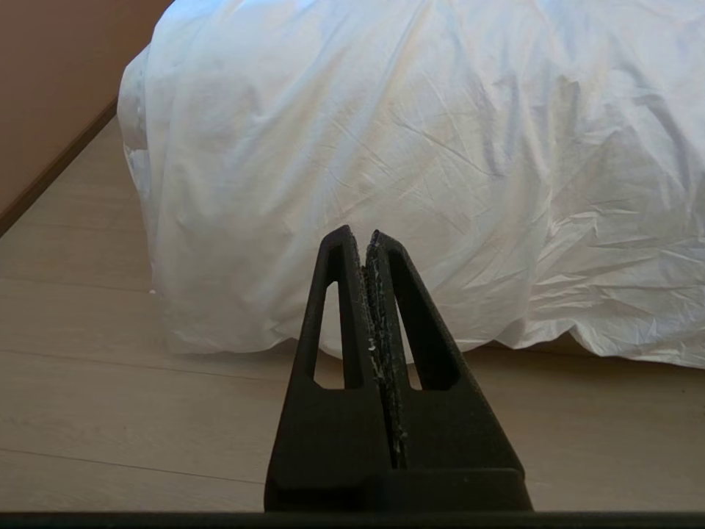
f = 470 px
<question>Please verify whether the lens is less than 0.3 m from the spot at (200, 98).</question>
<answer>no</answer>
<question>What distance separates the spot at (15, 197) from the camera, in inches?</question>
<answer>48.5 in</answer>
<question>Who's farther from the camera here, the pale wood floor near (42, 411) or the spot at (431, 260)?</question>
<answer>the pale wood floor near (42, 411)</answer>
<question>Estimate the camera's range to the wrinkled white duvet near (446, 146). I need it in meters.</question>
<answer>0.593 m</answer>
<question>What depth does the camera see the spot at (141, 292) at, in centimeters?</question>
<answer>107.1 cm</answer>
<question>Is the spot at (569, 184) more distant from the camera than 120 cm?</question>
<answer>no</answer>
